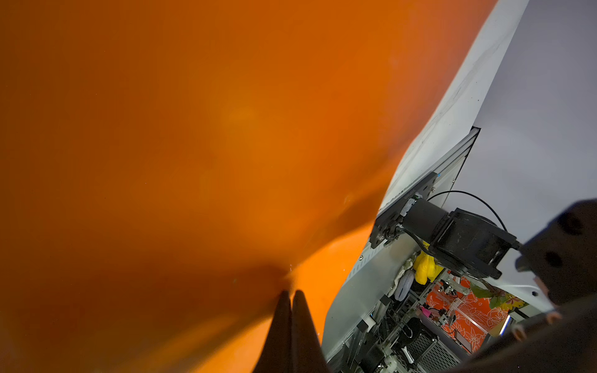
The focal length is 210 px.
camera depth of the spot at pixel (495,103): 0.469 meters
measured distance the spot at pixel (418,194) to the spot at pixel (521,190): 0.330 meters
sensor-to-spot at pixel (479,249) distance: 0.311 meters
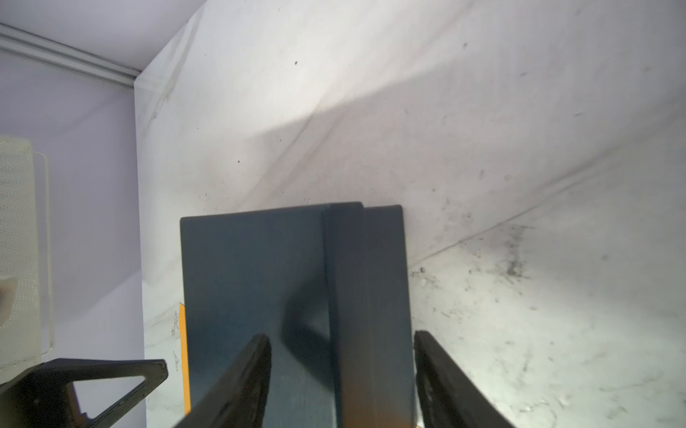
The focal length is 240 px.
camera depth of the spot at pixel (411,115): 0.143 meters
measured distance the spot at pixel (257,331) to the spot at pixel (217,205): 0.217 meters
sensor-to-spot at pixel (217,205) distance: 0.288 meters
